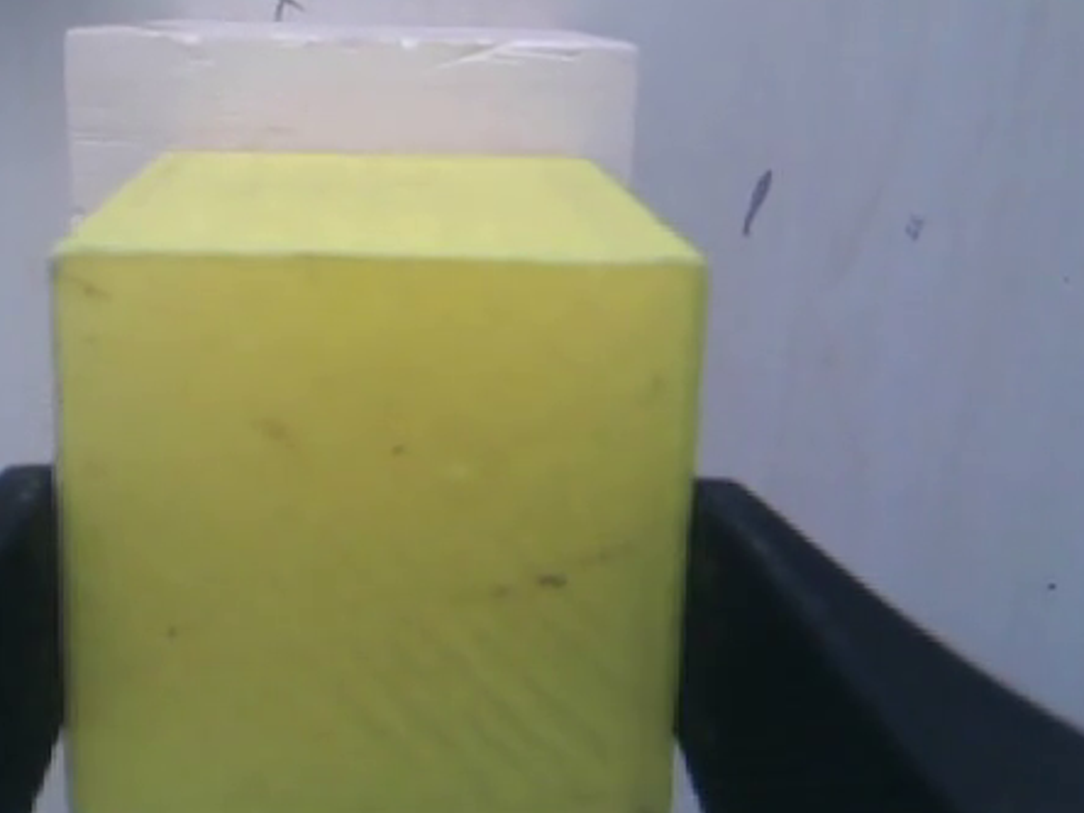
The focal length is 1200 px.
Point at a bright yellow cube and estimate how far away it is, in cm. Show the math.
Pixel: (379, 455)
Opposite edges: (61, 492), (689, 500)
Size in the image = sqrt((689 - 61)^2 + (500 - 492)^2) = 628 px
Actual size ≈ 5.8 cm
Depth = focal length * actual size / size in the image = 1200 * 5.8 / 628 = 11.1 cm
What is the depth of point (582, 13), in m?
0.24
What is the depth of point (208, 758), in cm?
11.6
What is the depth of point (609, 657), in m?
0.11
